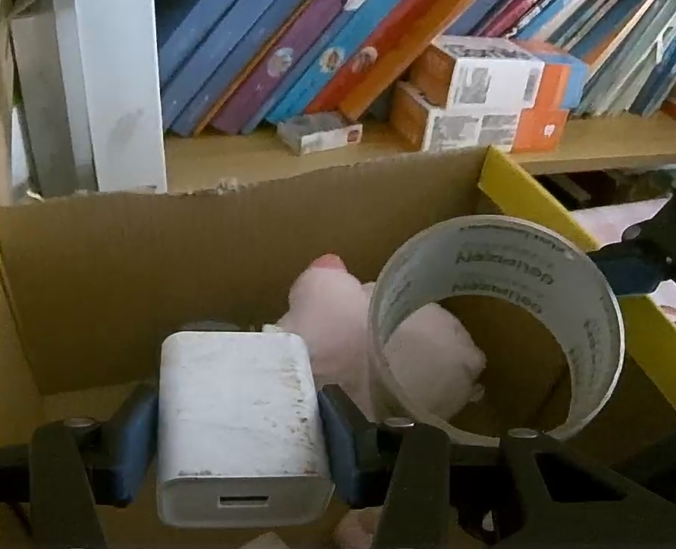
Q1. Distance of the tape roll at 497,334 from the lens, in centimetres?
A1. 28.7 cm

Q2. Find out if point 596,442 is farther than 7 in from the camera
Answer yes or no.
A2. yes

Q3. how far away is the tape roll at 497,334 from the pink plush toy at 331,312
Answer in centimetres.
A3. 10.8 cm

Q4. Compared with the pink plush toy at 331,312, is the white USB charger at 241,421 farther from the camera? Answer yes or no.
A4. no

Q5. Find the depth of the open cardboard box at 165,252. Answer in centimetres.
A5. 21.9 cm

